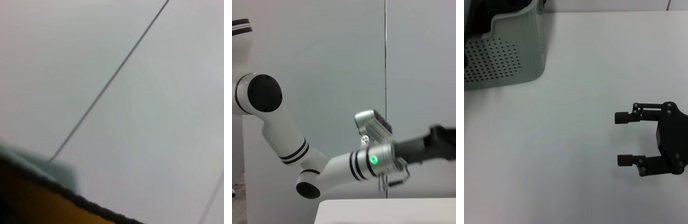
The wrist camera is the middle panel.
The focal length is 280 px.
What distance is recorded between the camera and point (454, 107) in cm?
79.5

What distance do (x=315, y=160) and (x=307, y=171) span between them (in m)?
0.026

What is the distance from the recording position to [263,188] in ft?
2.701

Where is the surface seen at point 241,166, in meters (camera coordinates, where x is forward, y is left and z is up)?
(3.410, 1.213, -0.643)

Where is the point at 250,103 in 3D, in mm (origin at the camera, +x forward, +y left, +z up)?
(426, 138, 12)

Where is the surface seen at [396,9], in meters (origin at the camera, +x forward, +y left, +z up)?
(0.770, -0.143, 0.278)

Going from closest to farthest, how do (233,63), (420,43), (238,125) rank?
(233,63)
(420,43)
(238,125)

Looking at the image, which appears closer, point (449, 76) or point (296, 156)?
point (296, 156)

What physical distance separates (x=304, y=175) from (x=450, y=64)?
51.4 cm

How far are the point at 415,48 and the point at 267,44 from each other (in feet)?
1.350

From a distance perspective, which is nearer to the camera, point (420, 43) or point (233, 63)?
point (233, 63)

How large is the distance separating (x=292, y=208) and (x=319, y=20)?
0.539 meters

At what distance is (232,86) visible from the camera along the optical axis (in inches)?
16.99

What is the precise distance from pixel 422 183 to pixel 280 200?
41.4 centimetres

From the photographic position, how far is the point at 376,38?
2.570 ft

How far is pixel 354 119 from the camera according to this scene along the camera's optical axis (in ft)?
2.659

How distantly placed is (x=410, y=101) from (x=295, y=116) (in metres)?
0.332

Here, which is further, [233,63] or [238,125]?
[238,125]

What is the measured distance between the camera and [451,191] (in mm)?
817

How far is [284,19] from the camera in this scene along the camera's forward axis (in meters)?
0.792

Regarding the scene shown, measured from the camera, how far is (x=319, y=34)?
31.14 inches

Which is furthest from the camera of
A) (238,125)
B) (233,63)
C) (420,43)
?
(238,125)

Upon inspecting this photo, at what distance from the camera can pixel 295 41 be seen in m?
0.797
